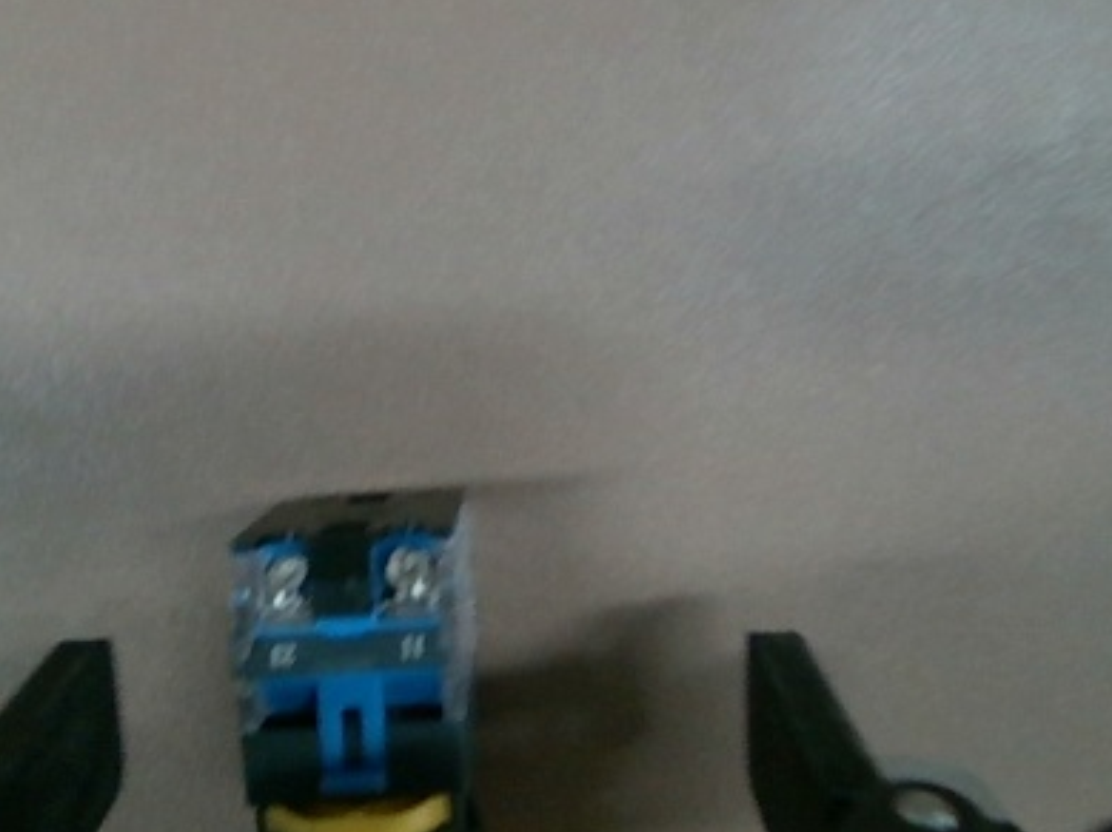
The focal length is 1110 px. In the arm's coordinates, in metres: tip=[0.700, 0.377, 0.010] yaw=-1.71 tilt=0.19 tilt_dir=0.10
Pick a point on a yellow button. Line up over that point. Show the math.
Yellow button: pixel (352, 665)
Going straight down, the gripper lands at: (433, 659)
Error right in the picture ≈ -0.008 m
Error up in the picture ≈ 0.006 m
Picture right, in the arm's axes = (cos(yaw), sin(yaw)) = (cos(-1.71), sin(-1.71)) = (-0.139, -0.990)
Picture up, in the arm's axes = (-sin(yaw), cos(yaw)) = (0.990, -0.139)
Move = error right × picture right + error up × picture up = -0.008 × (-0.139, -0.990) + 0.006 × (0.990, -0.139) = (0.007, 0.007) m
New position = tip + move = (0.700, 0.377) + (0.007, 0.007) = (0.707, 0.384) m
Distance to move = √(0.007² + 0.007²) = 0.010 m
Lined up before moving (within 0.02 m)? 0.010 < 0.02, so yes
